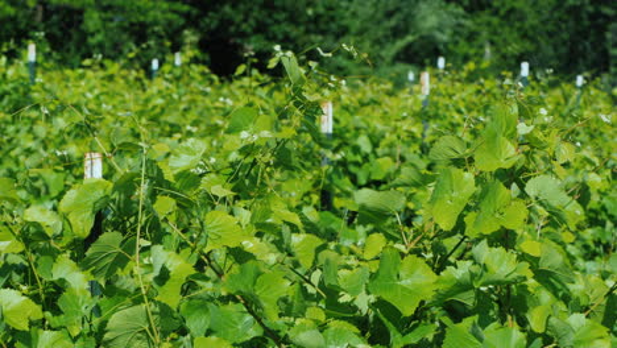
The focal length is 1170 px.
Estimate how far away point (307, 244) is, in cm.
248.4
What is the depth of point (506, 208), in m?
2.291
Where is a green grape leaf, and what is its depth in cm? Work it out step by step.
Location: (402, 281)
Opposite edges: (379, 269), (431, 295)
Apparent size = √((431 - 379)² + (295 - 269)²) = 58 px
True size ≈ 11.1 cm
Distance from the camera = focal length · true size / apparent size = 1170 · 11.1 / 58 = 223.9 cm
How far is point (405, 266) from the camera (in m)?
2.221
